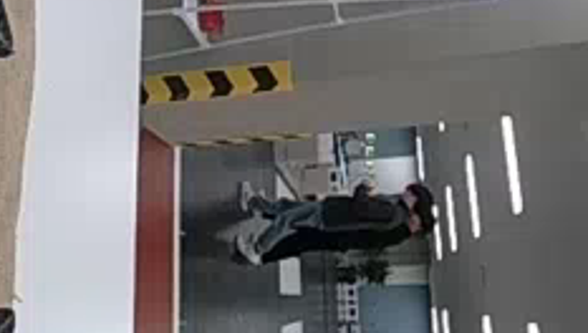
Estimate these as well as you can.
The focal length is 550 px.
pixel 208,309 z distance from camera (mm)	3657
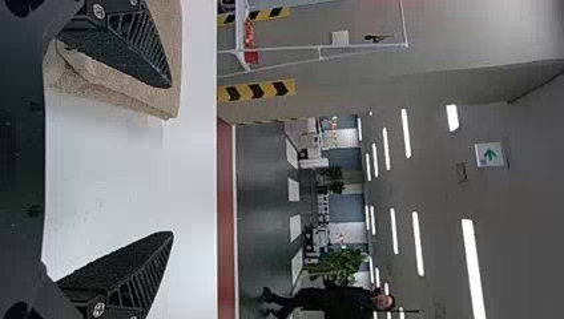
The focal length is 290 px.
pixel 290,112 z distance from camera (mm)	2699
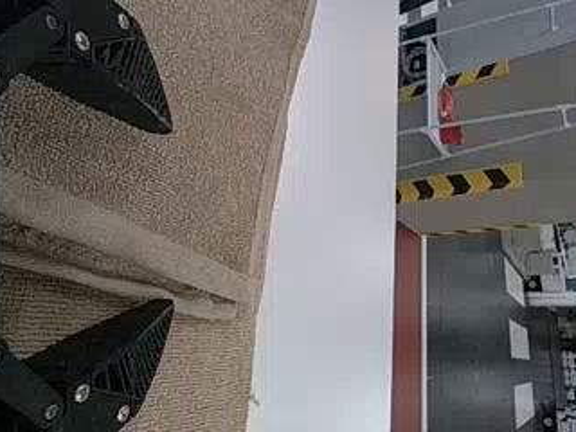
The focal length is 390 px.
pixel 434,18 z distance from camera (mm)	2363
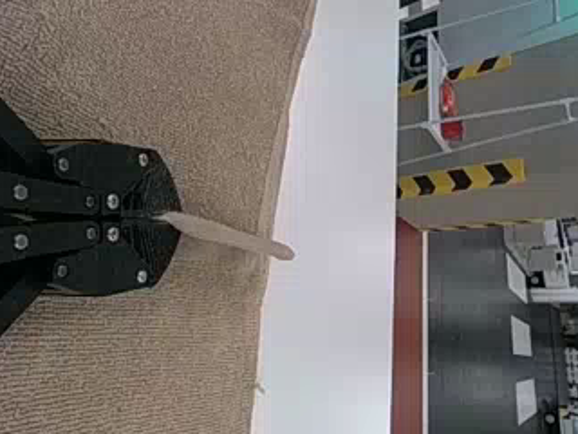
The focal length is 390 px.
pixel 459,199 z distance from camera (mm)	2148
